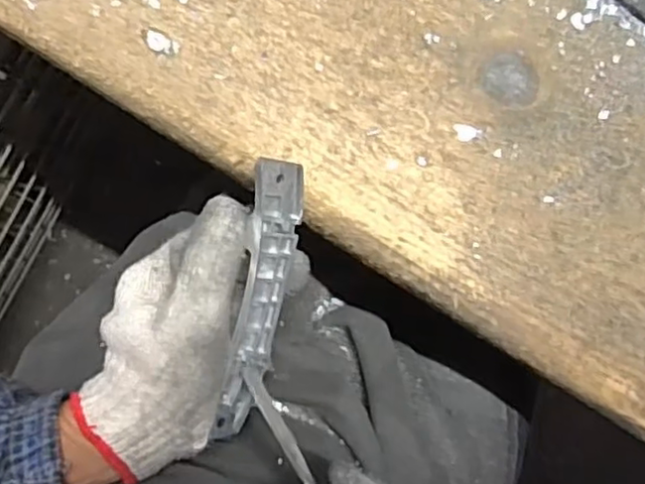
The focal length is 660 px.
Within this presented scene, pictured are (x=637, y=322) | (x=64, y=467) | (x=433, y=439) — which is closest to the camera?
(x=64, y=467)

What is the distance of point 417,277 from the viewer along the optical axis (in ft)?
1.197

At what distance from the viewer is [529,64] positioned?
0.365 metres

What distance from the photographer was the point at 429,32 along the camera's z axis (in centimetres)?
35.9

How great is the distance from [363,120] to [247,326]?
12.8cm

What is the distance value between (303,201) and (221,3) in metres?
0.112

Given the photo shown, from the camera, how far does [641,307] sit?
14.92 inches

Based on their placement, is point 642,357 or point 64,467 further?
point 642,357

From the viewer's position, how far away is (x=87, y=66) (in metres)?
0.335

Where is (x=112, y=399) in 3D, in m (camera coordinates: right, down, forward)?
(-0.108, 0.081, 0.337)

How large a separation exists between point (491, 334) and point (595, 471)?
0.943 metres

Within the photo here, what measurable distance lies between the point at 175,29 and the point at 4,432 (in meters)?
0.222

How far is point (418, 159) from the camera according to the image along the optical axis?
14.19 inches

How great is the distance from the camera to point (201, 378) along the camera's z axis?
0.334m

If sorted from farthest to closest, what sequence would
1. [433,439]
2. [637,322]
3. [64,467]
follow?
1. [433,439]
2. [637,322]
3. [64,467]

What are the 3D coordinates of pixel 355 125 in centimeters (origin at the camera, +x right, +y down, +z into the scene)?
(1.8, -6.3, 35.5)

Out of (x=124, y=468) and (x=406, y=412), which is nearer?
(x=124, y=468)

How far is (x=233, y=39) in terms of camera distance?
0.344m

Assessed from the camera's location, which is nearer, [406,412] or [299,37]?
[299,37]

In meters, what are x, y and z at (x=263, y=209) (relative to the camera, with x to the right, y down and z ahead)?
(-0.030, -0.016, 0.336)

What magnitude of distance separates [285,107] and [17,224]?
0.571m

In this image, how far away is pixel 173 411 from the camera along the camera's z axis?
0.332 m

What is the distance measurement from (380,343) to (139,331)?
0.605 ft
